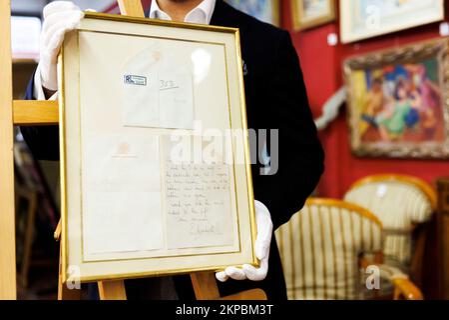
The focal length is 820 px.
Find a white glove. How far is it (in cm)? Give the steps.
Location: (259, 250)
Edge pixels: (241, 279), (267, 208)
Apparent size = √((267 - 241)² + (279 - 208)²) = 76 px
True size ≈ 15.1 cm
Depth = focal length · true size / apparent size = 820 · 15.1 / 76 = 162.9 cm
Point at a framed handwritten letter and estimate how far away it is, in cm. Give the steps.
Location: (153, 149)
Edge pixels: (147, 19), (159, 273)
Apparent size = √((159 - 147)² + (273 - 19)²) = 254 px
True size ≈ 49.6 cm
Depth = focal length · true size / apparent size = 820 · 49.6 / 254 = 160.1 cm
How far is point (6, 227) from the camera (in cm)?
157.6
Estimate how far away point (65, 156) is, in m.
1.533
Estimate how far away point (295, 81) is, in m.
1.941
